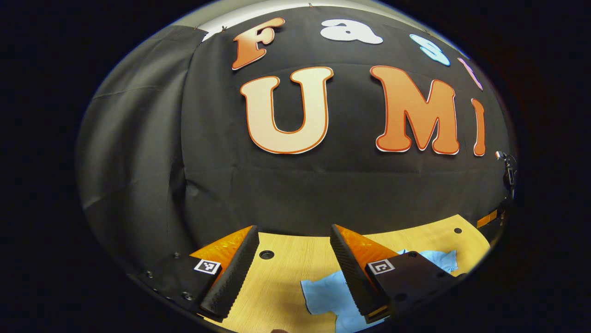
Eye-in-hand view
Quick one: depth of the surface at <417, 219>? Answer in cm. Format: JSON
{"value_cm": 41}

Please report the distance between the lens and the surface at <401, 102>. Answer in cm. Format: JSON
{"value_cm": 30}

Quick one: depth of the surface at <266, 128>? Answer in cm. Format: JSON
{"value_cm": 47}

